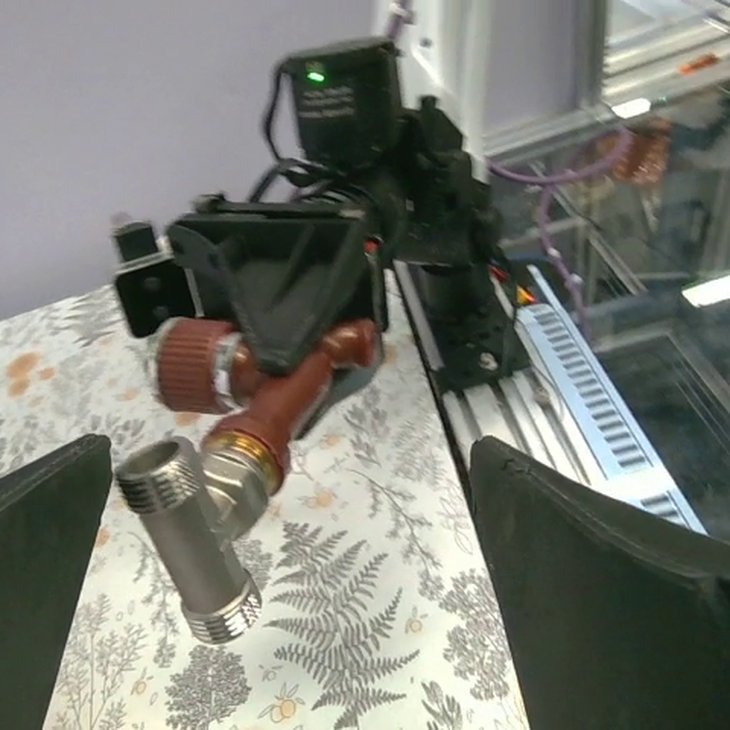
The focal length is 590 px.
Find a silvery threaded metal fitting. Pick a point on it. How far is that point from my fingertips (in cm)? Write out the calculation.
Where the fingertips would meet: pixel (286, 447), depth ~ 14.9 cm
Silvery threaded metal fitting: pixel (161, 479), depth ~ 13.2 cm
Ahead = object depth - fingertip depth = 13.2 - 14.9 = -1.7 cm
Right of the fingertips ~ -2.7 cm
Down from the fingertips ~ 0.5 cm
Distance = sqrt(ahead**2 + right**2 + down**2) = sqrt((-1.7)**2 + (-2.7)**2 + 0.5**2) = 3.2 cm
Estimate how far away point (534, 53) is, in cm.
70.8
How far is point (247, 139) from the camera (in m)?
0.748
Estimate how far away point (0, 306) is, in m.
0.892
